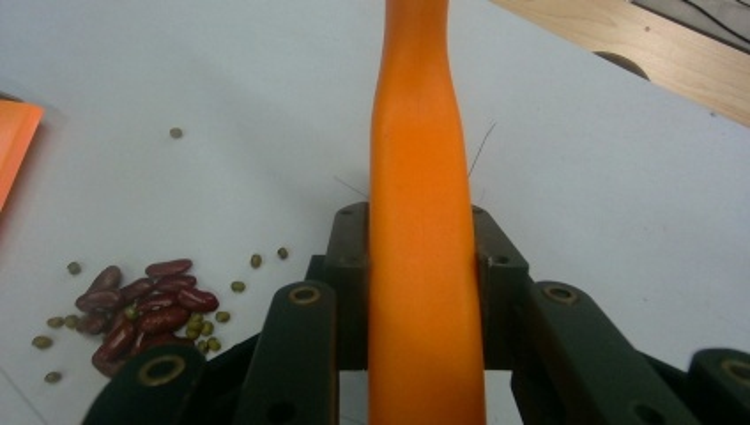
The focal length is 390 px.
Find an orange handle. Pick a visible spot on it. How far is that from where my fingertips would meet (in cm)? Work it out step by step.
Where the fingertips would meet: pixel (404, 234), depth: about 11.2 cm
Orange handle: pixel (425, 367), depth: about 7.2 cm
Forward = object depth - fingertip depth = 7.2 - 11.2 = -4.0 cm
Right of the fingertips: about 0.1 cm
Down from the fingertips: about 2.2 cm
Total distance = sqrt(forward^2 + right^2 + down^2) = sqrt((-4.0)^2 + 0.1^2 + 2.2^2) = 4.6 cm
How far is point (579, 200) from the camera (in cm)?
18.1
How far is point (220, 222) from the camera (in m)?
0.166
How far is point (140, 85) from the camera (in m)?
0.197
